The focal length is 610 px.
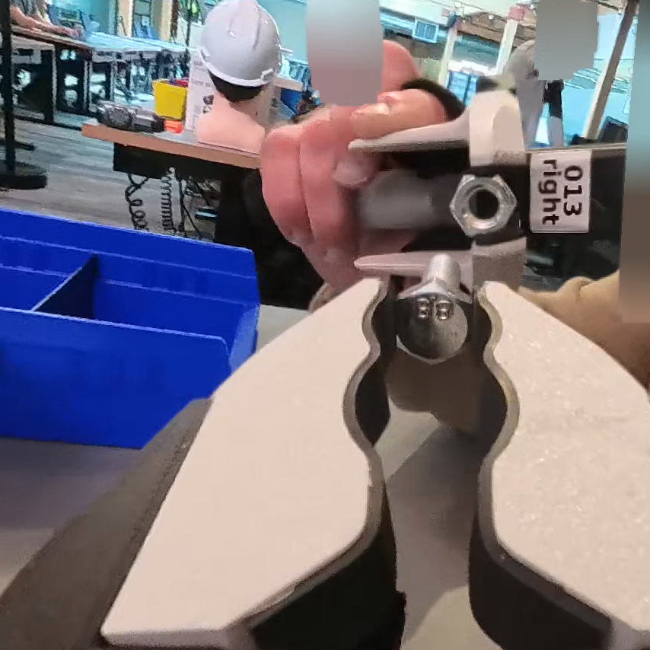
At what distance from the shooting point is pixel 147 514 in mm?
80

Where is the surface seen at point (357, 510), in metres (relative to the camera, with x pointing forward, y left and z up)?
(0.075, -0.005, -0.023)

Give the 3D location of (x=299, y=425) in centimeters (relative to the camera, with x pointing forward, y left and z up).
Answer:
(9.0, 0.3, -1.5)

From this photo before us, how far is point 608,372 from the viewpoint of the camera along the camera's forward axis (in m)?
0.09

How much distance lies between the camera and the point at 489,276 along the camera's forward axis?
180mm

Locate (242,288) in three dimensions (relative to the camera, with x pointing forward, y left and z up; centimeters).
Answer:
(62.6, 7.2, 3.5)

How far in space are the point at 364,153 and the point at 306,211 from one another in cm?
4.4

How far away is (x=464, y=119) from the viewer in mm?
189

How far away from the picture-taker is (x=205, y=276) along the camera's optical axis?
62.1 centimetres

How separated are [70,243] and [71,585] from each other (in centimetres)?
58.3

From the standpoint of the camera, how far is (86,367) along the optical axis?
43.5 cm

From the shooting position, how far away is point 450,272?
14.2 centimetres

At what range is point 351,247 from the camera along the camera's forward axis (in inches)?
10.74

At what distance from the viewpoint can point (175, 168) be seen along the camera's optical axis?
1.84 metres
